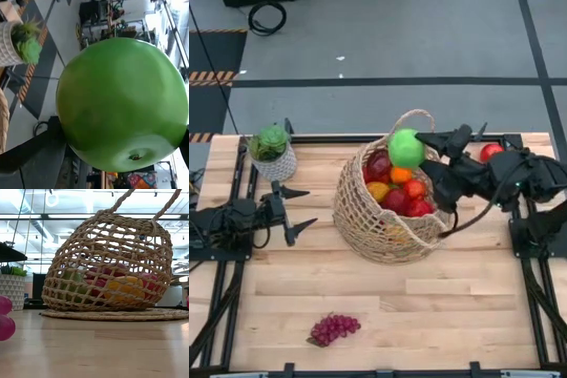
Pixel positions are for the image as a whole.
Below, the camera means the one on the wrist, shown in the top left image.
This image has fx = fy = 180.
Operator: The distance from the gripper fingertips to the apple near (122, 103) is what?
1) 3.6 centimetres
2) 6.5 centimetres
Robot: 1
